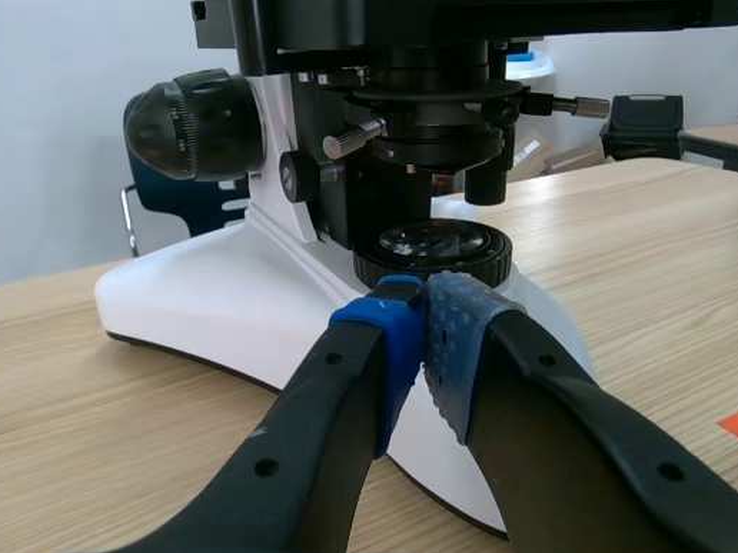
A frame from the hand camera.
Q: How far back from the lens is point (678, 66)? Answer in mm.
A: 2111 millimetres.
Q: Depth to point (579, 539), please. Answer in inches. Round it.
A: 3 inches.
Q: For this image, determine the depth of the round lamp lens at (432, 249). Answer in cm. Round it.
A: 22 centimetres.
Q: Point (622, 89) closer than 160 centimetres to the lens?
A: Nope.
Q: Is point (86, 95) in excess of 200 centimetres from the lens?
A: Nope.
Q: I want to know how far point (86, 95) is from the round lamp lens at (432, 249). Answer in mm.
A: 1060 millimetres.
